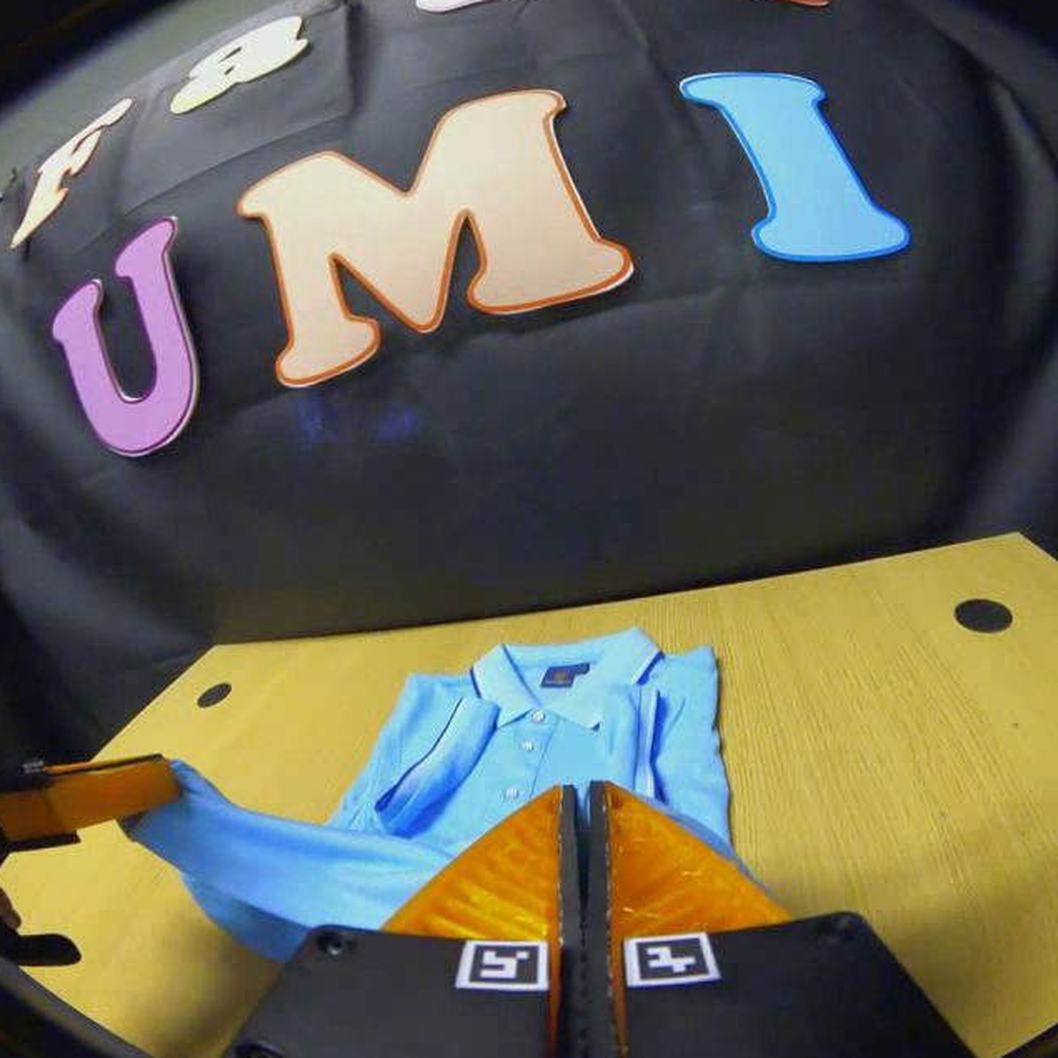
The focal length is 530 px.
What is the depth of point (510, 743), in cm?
37.8
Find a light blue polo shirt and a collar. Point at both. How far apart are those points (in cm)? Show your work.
Light blue polo shirt: at (573, 713), depth ≈ 39.9 cm
Collar: at (618, 652), depth ≈ 46.3 cm
Gap across the image ≈ 5.9 cm
Depth gap = 46.3 - 39.9 = 6.4 cm
Total distance = sqrt(gap across the image^2 + depth gap^2) = sqrt(5.9^2 + 6.4^2) = 8.7 cm
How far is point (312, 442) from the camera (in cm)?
47.5
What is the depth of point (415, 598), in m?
0.577
